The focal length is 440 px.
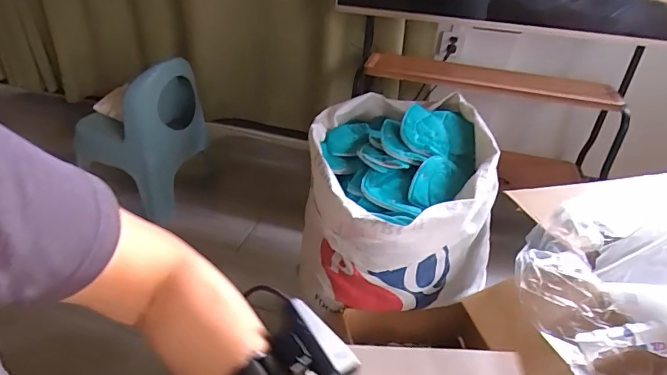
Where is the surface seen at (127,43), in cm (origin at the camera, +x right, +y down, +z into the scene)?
(-88.9, -61.9, 190.8)

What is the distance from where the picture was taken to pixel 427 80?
147.5cm

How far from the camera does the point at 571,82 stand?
1.410m

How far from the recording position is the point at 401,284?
75.5 cm

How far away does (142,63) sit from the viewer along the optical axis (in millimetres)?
1948

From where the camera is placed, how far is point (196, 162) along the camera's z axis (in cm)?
203.9

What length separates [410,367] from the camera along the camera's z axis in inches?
14.91

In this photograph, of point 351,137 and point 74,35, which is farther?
point 74,35

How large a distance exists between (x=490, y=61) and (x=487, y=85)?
0.165m

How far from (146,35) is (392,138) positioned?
1.489 m

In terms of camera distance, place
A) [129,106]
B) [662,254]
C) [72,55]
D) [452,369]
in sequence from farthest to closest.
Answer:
1. [72,55]
2. [129,106]
3. [662,254]
4. [452,369]

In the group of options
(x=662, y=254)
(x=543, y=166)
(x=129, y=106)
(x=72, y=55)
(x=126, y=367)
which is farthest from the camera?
(x=72, y=55)

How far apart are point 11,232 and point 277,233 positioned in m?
1.268

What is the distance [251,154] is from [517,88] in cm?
111.3

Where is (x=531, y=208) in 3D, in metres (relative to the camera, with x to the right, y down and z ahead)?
(0.412, 0.044, 0.930)

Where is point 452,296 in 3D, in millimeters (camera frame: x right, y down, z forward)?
(234, 212, 874)

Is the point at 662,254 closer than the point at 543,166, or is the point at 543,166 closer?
the point at 662,254

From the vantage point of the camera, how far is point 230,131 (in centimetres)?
200.7

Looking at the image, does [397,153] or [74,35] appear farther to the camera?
[74,35]

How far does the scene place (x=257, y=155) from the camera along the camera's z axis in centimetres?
196.1

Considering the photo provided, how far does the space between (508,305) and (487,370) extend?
342 mm

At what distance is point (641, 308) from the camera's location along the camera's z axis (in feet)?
2.128

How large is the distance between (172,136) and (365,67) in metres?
0.681
